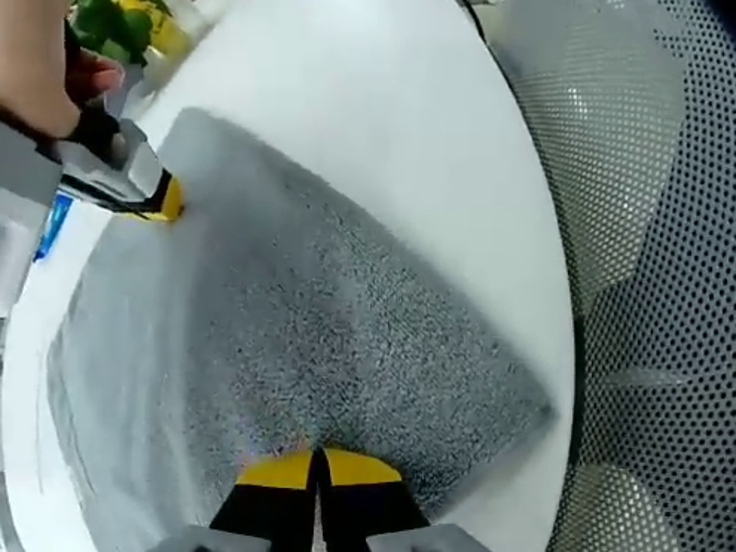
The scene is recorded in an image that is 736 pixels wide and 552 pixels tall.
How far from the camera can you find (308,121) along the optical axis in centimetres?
18.8

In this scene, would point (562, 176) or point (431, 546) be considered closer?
point (431, 546)

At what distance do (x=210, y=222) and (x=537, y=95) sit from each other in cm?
21.5

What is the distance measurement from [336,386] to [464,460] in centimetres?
5.7

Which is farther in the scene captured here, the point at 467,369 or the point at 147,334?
the point at 147,334

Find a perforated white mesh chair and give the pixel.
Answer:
(669, 246)

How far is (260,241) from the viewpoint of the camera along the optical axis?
0.510 ft

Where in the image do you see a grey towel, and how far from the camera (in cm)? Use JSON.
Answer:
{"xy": [296, 317], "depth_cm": 13.3}

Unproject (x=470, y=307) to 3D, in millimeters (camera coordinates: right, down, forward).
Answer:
(40, 11, 117)

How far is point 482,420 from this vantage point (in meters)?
0.099

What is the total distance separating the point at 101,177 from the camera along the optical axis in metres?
0.092

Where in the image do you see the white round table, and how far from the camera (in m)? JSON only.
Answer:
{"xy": [356, 79], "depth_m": 0.191}

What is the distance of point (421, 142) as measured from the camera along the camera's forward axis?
0.155 m

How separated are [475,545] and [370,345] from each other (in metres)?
0.082

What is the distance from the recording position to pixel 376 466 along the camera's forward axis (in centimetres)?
8.9

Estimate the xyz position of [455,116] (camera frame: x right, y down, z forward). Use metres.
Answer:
(0.050, -0.089, 0.155)

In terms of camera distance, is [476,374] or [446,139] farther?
[446,139]

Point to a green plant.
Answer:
(118,14)

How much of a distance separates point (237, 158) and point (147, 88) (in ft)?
1.282

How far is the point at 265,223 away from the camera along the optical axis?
0.159 m

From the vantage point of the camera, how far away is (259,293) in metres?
0.144
